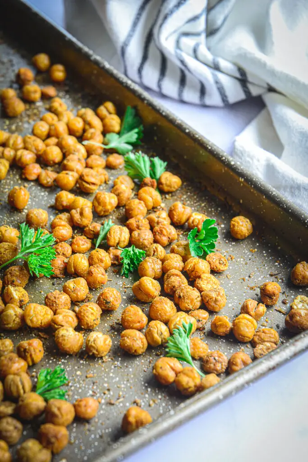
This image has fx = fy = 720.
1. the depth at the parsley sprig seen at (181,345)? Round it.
It's about 26 cm away.
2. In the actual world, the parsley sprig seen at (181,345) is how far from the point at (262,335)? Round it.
I get 3 cm.
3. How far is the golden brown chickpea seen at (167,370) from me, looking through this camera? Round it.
Maybe 25 cm.
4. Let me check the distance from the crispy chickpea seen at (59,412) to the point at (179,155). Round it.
approx 14 cm
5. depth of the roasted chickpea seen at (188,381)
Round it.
Somewhere near 25 cm.
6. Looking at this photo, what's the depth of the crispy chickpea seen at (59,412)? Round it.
It's roughly 24 cm from the lens.
